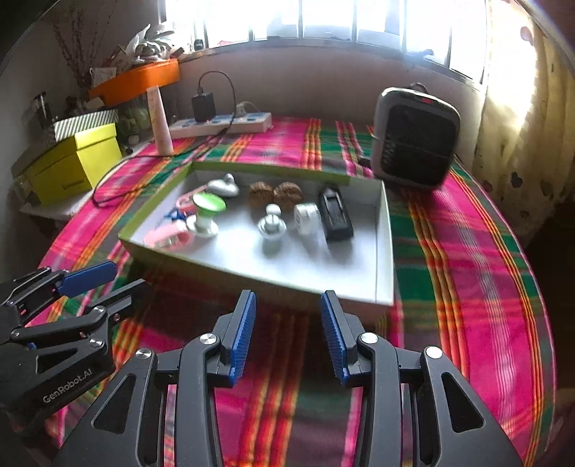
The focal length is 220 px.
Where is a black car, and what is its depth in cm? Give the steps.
Pixel: (334, 215)
Edge pixels: (321, 217), (347, 210)
Apparent size = sqrt((347 - 321)^2 + (217 - 210)^2) = 27 px
True size: about 2.5 cm
Distance = focal length * true size / apparent size = 220 * 2.5 / 27 = 20.4 cm
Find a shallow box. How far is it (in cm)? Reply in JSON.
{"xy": [382, 251], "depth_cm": 17.7}
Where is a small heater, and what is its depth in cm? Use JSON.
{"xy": [414, 138], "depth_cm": 21.7}
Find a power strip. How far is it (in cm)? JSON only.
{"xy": [223, 124], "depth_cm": 40.6}
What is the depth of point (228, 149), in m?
0.358
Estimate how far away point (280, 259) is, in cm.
19.4
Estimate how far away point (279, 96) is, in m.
0.510
